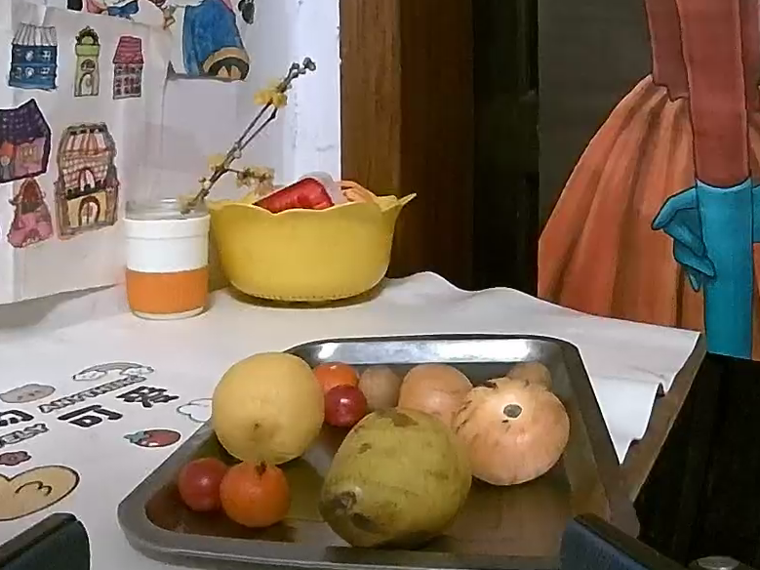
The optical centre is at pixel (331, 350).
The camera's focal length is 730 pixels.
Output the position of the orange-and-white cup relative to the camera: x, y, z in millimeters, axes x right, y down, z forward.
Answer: [-146, -76, 658]
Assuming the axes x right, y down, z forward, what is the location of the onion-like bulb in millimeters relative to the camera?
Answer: [81, 36, 306]
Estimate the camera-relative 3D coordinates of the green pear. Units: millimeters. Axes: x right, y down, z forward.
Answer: [23, 45, 248]
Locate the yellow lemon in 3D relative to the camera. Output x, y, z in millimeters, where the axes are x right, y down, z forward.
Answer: [-26, 28, 341]
